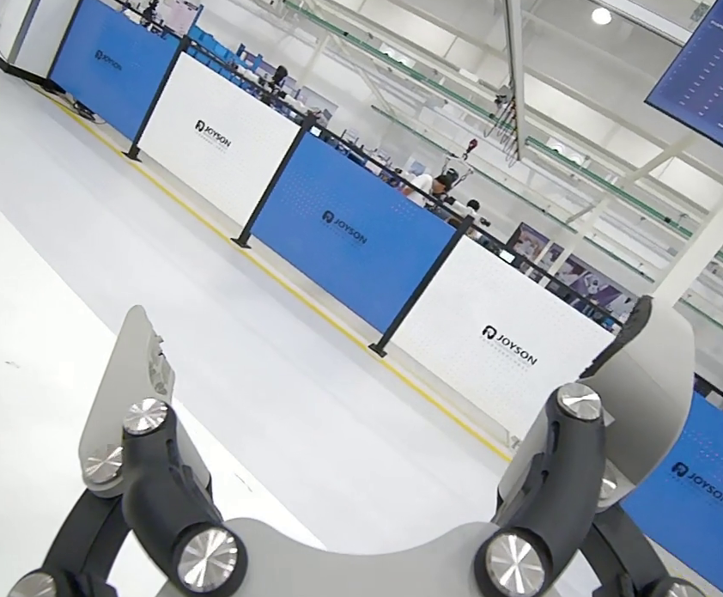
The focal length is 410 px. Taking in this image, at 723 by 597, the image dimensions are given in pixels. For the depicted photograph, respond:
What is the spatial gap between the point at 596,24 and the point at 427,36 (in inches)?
77.29

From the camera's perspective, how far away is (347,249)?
9.853 feet

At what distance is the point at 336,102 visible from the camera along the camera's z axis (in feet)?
17.984

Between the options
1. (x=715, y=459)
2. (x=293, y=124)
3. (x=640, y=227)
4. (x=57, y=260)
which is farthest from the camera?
(x=640, y=227)

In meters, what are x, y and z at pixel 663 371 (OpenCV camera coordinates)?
(0.066, 0.017, 0.088)

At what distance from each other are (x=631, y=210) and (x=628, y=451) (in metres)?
5.466

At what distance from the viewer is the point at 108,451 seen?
0.091 meters

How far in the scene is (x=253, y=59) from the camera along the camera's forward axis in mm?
5278

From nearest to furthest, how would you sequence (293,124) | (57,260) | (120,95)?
(57,260) → (293,124) → (120,95)

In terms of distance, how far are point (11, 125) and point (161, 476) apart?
361.3 centimetres

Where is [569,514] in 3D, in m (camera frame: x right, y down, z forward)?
(0.035, 0.037, 0.068)

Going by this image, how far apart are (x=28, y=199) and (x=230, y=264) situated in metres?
1.077

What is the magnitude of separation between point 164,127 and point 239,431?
2.762m

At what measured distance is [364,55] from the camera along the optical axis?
17.299 feet

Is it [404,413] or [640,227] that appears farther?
[640,227]

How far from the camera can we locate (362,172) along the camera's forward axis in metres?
2.914

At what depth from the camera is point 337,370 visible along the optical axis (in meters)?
2.346

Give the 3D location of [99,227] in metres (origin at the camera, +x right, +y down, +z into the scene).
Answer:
(-1.362, -0.357, 2.229)

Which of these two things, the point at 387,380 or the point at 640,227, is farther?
the point at 640,227

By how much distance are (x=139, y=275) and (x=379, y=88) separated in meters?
4.319

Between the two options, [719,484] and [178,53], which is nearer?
[719,484]

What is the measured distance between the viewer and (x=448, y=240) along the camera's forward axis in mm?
2781

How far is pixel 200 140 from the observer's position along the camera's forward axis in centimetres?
324.4
